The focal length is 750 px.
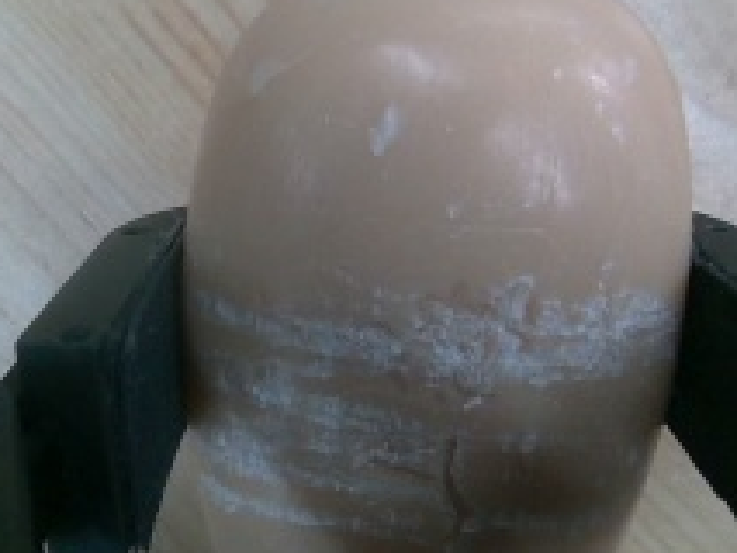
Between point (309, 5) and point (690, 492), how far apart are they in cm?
12.2

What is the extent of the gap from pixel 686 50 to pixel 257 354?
91 mm

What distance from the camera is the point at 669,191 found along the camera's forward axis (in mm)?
72

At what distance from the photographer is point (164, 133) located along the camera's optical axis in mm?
123

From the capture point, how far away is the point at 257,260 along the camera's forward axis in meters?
0.07

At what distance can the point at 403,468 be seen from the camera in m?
0.07

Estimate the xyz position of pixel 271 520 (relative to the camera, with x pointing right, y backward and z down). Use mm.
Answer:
(-10, -79, 25)

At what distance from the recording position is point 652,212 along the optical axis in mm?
71

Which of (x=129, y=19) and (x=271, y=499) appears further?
(x=129, y=19)

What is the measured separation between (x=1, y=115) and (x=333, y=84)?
0.08m

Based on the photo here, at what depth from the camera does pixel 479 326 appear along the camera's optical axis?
68 millimetres

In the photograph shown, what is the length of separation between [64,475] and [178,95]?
0.07m

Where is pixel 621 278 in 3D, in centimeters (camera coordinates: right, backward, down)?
(2.4, -7.0, 0.0)

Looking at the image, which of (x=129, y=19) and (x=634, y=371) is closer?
(x=634, y=371)

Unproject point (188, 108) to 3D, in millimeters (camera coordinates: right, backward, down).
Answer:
(-29, -122, -27)

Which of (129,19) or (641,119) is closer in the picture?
(641,119)

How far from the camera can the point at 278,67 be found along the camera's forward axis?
0.07m

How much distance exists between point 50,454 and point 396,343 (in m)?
0.03

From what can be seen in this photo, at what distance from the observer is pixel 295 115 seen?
6.6cm

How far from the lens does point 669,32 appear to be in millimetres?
120

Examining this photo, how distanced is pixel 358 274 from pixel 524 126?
0.064ft
